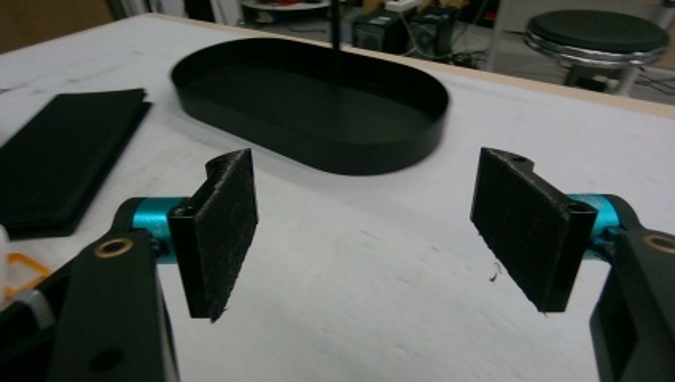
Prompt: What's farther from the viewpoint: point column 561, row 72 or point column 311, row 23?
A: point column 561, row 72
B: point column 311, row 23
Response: B

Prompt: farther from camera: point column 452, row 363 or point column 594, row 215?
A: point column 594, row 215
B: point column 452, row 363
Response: B

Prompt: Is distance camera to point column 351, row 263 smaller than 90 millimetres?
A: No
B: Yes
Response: A

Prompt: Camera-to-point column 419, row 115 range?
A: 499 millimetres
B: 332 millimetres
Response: B

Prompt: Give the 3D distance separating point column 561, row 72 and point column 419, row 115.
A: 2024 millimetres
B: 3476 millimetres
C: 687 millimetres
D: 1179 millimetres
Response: A

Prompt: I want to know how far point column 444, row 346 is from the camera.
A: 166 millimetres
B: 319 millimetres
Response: A

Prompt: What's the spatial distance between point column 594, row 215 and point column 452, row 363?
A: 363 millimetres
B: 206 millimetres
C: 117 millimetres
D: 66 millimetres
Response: C

